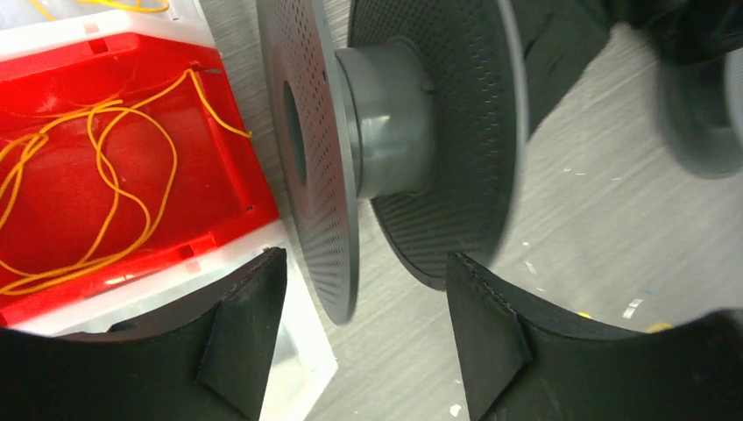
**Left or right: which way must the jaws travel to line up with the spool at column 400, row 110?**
Right.

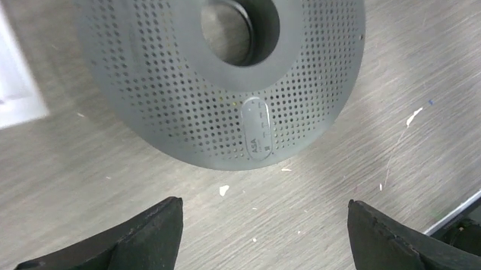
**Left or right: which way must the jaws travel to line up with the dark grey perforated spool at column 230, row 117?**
Left.

